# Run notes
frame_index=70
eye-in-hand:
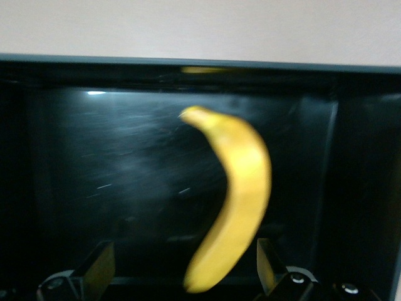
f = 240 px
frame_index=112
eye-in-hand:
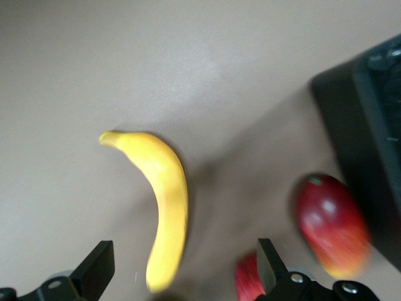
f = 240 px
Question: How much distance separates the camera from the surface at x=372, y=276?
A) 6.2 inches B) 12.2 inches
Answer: B

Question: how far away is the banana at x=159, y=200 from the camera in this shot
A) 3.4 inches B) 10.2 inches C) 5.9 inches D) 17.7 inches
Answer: B

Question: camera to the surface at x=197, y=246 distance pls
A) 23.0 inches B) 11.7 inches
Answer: B

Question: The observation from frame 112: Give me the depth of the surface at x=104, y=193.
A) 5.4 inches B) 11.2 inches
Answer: B

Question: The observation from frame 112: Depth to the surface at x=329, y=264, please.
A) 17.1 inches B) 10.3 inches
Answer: B

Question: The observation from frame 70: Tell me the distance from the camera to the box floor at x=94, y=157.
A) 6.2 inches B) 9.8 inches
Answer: B

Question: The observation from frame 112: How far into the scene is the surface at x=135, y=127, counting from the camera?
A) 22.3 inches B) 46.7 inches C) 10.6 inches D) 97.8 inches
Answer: C

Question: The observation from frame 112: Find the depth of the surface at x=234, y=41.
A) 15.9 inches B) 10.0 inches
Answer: B

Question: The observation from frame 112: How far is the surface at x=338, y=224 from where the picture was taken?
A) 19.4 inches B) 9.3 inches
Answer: B

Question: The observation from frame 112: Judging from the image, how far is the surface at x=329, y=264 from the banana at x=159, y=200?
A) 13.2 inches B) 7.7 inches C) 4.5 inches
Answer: B

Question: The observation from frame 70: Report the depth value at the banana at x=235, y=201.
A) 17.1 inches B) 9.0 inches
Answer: B

